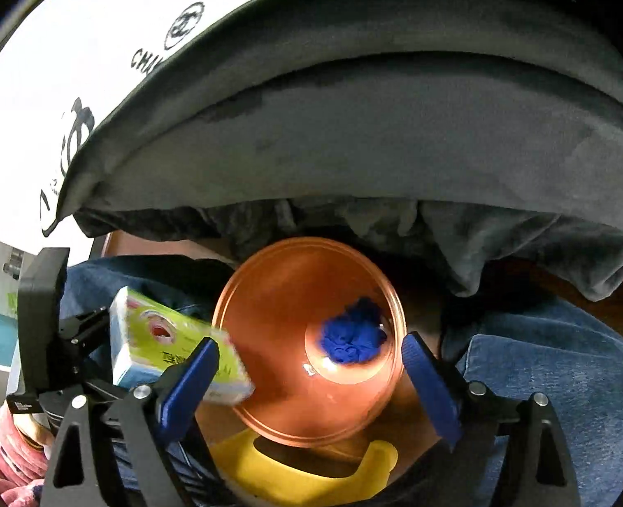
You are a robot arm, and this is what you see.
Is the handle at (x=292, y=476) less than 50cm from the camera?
yes
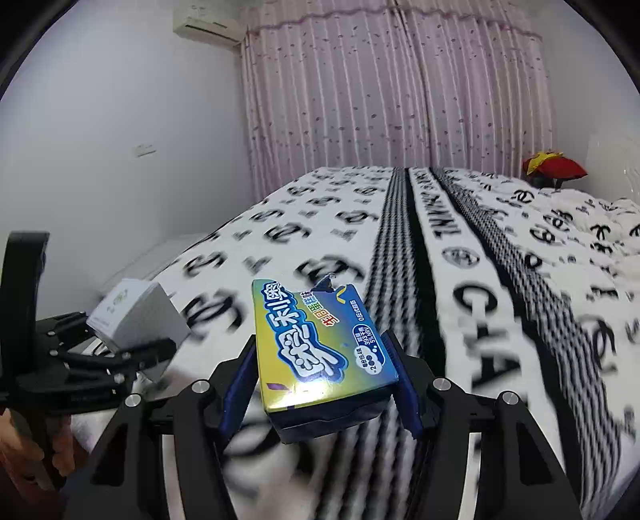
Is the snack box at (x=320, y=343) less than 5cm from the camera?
no
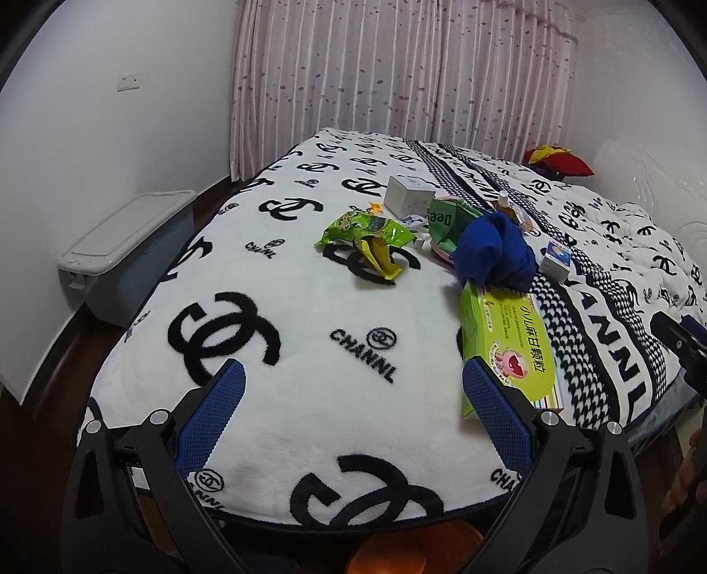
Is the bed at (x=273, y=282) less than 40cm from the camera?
yes
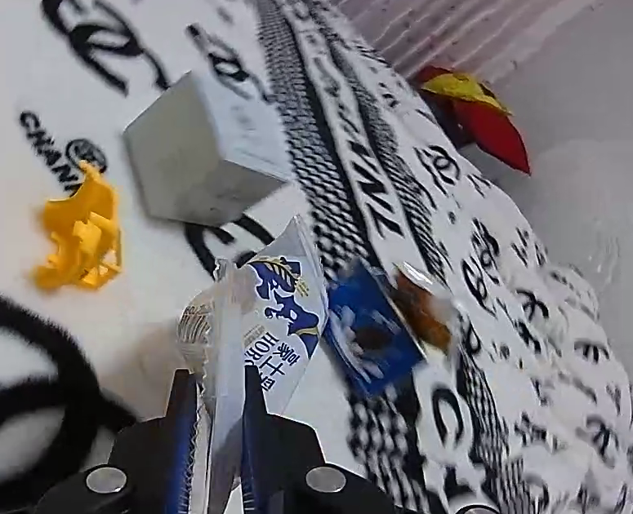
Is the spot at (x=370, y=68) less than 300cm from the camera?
yes
